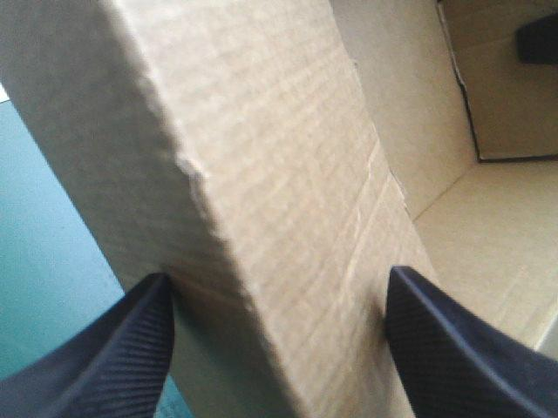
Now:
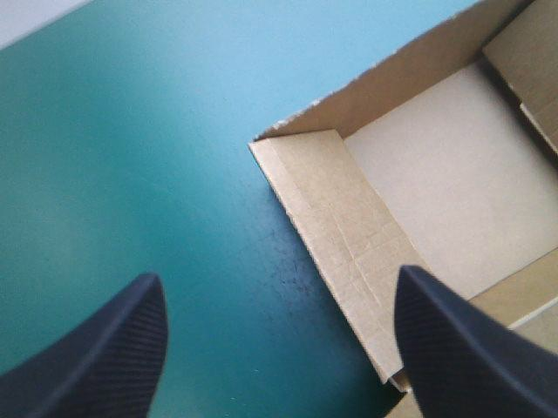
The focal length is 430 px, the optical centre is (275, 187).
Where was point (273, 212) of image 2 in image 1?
hidden
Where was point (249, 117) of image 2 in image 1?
[89, 243]
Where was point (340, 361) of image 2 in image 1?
out of view
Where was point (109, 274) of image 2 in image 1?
out of view
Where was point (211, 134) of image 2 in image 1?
[45, 261]
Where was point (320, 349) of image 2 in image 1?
out of view
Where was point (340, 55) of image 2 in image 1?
hidden
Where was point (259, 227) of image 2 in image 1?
hidden
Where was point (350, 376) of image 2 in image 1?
out of view
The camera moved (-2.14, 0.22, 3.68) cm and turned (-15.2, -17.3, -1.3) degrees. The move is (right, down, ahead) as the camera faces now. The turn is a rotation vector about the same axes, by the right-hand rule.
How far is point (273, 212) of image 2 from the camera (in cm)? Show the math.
Match in image 1: hidden, so can't triangulate
Estimated depth ~ 40.4 cm
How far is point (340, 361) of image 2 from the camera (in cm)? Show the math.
Match in image 1: out of view, so can't triangulate
Estimated depth ~ 36.5 cm
